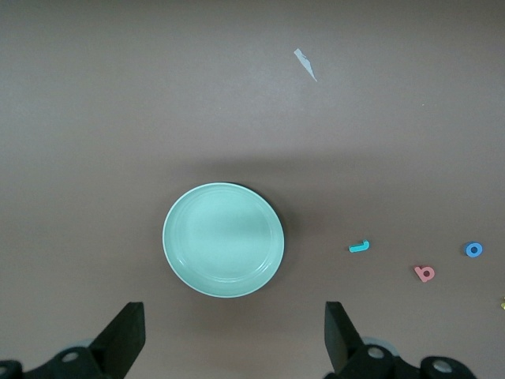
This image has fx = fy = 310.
<question>Does the green plate surpass 10 centimetres in width?
Options: No | Yes</question>
<answer>Yes</answer>
